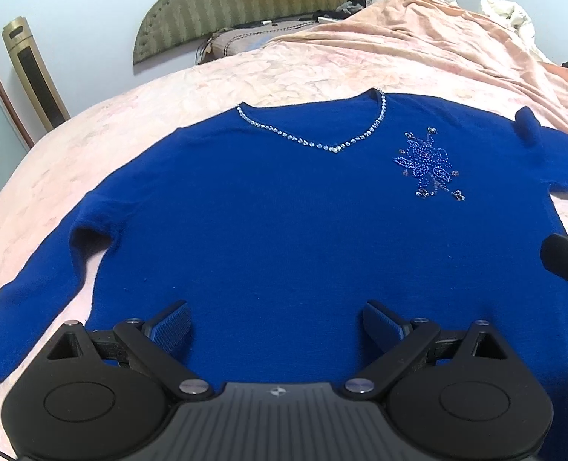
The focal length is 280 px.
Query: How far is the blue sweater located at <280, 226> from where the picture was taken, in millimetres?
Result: From the lens, the blue sweater located at <280, 226> is about 208 mm away.
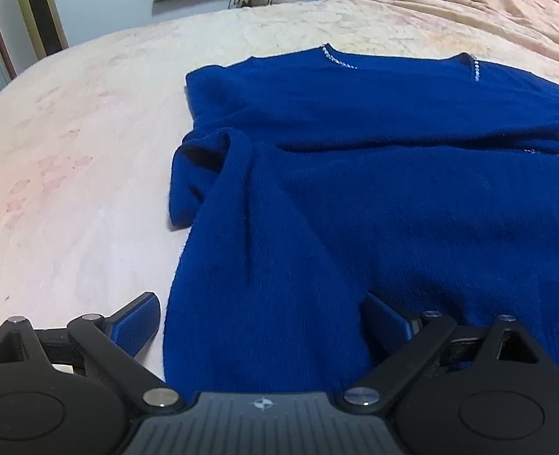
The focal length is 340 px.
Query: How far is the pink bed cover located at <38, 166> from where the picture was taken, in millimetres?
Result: From the lens, the pink bed cover located at <38, 166> is about 255 mm away.
